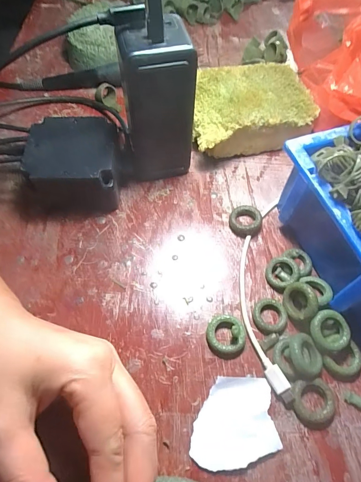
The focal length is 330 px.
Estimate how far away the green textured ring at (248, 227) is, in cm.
31.0
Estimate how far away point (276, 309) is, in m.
0.262
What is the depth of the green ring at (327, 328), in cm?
25.0
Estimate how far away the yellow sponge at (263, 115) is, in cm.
35.7
